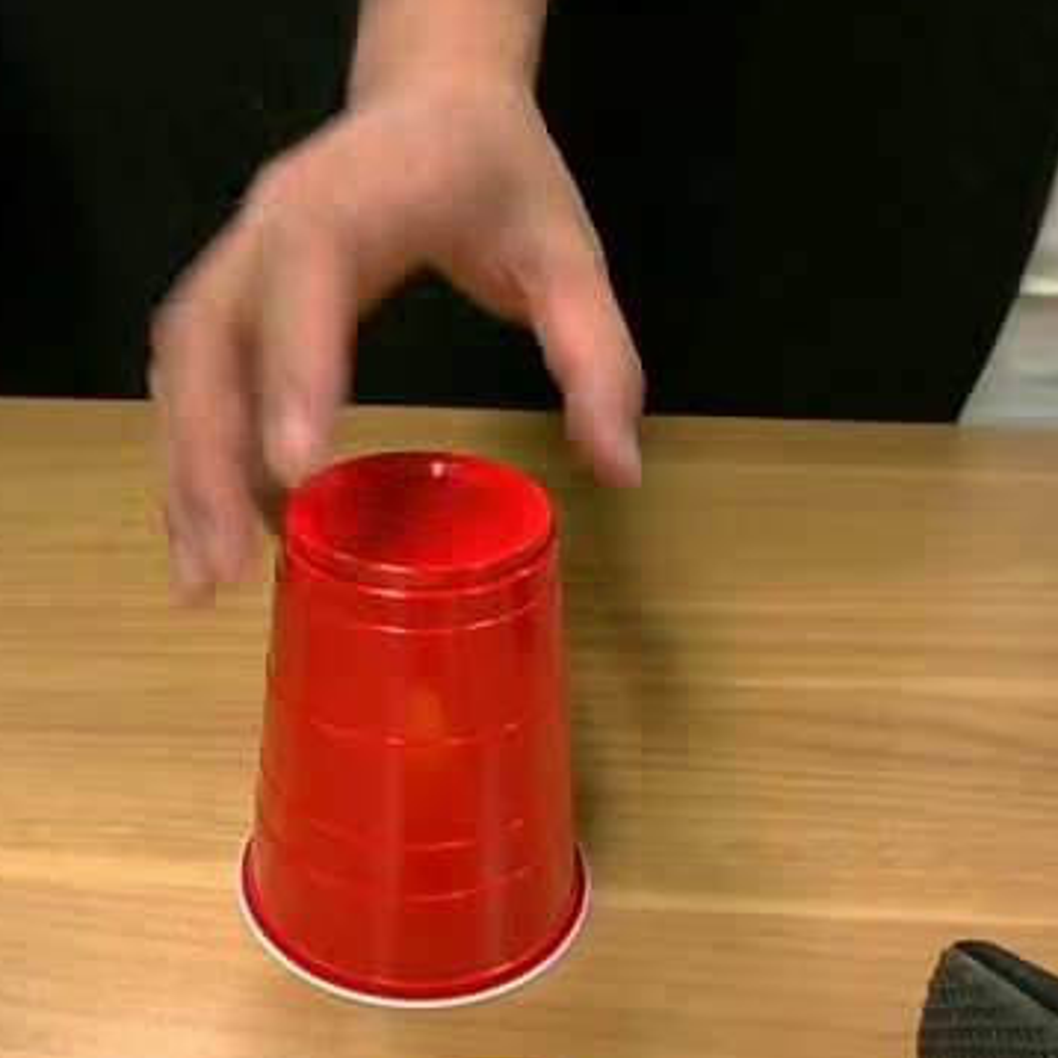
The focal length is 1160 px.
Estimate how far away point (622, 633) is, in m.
0.429
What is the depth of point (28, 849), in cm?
33.2
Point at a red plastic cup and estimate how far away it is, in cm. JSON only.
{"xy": [412, 873], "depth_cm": 26.8}
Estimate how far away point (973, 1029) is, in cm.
7.6
